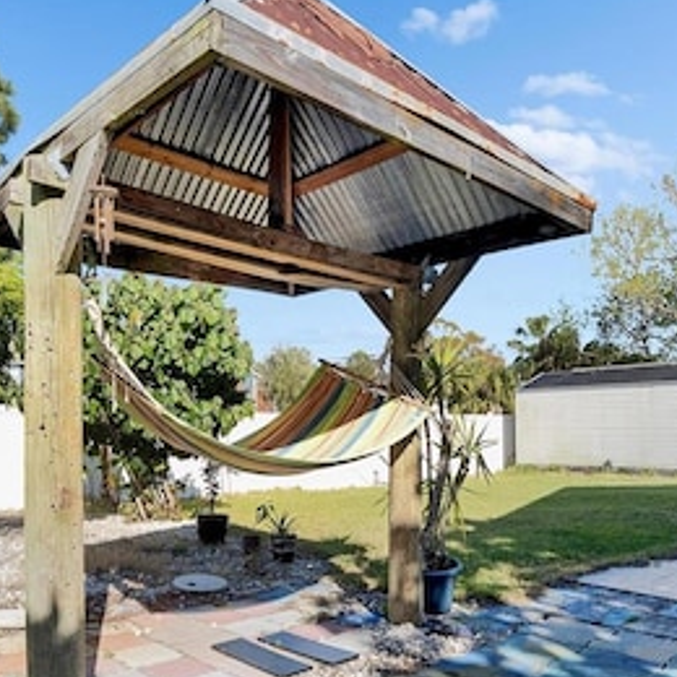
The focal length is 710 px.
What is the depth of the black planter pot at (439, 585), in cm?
460.2
